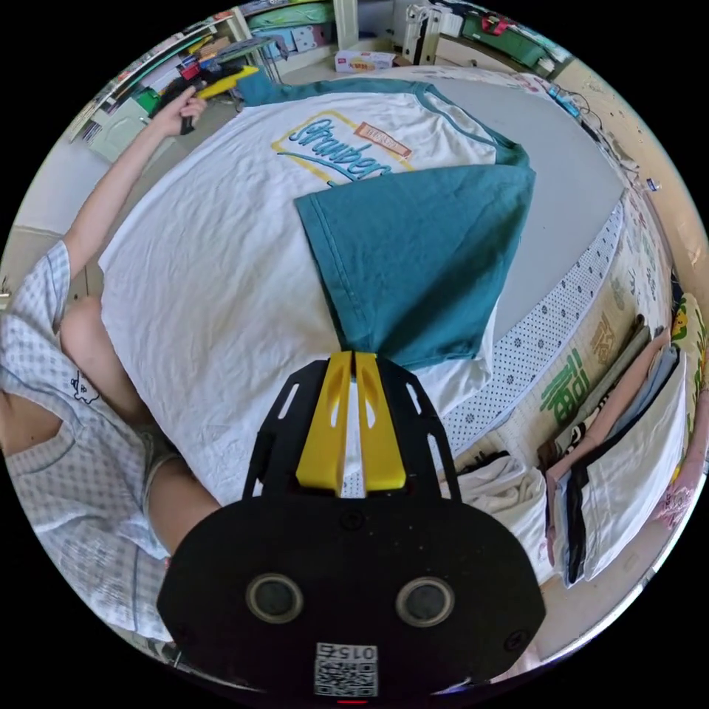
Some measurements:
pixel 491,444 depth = 26.2 centimeters.
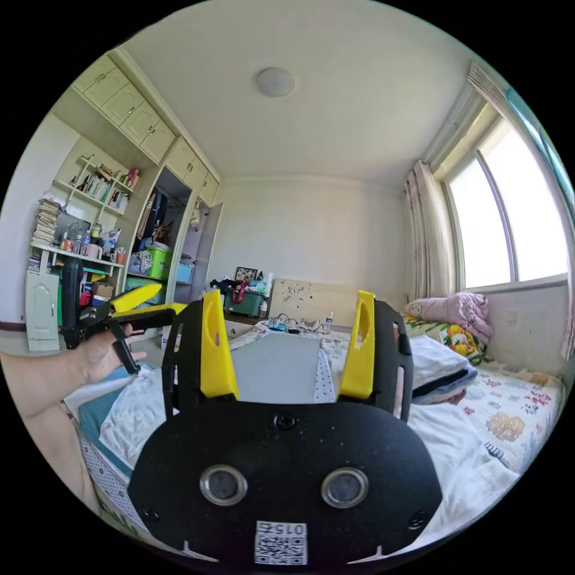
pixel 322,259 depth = 307.8 centimeters.
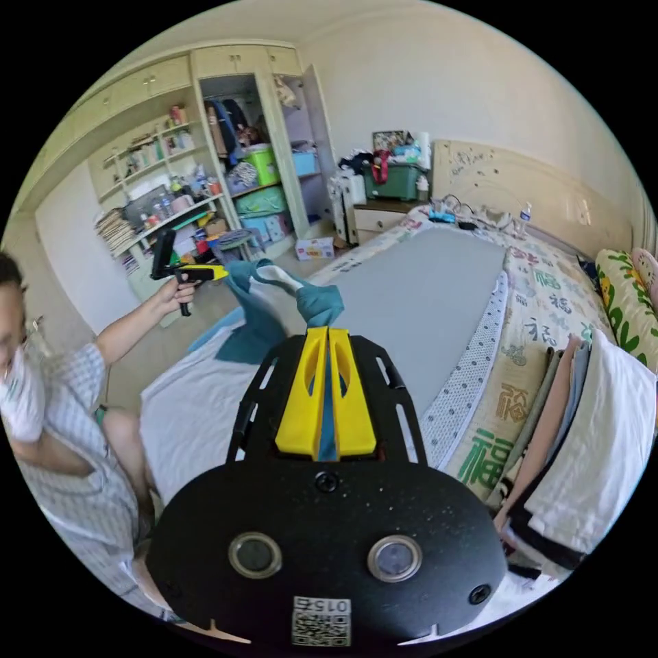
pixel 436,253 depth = 89.0 centimeters.
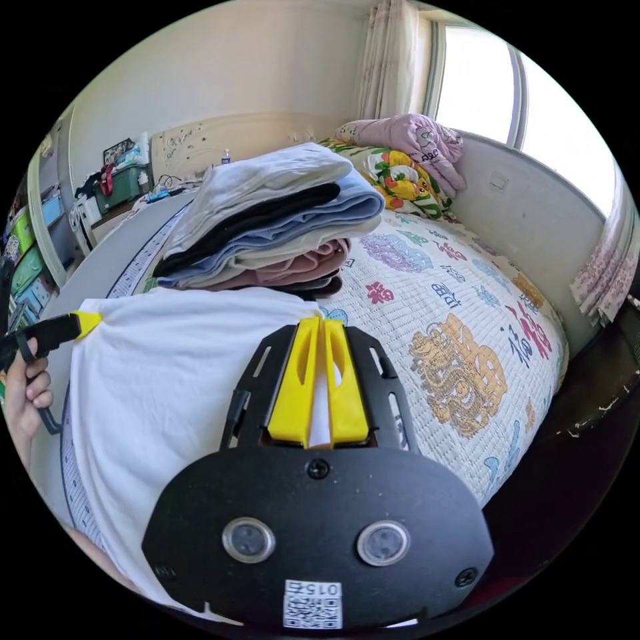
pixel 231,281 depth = 30.8 centimeters.
